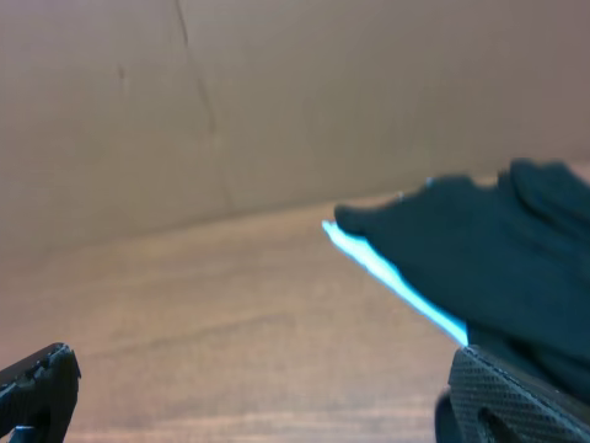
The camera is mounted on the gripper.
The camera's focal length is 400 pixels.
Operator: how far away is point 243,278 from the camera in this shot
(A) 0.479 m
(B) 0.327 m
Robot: A
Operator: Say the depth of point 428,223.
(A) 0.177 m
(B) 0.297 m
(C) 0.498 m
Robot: C
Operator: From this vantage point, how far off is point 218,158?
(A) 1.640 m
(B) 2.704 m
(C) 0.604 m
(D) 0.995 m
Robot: C
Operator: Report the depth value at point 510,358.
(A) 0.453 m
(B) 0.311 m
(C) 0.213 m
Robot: B
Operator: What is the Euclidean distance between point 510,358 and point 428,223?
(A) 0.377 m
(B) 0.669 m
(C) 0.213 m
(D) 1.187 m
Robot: C
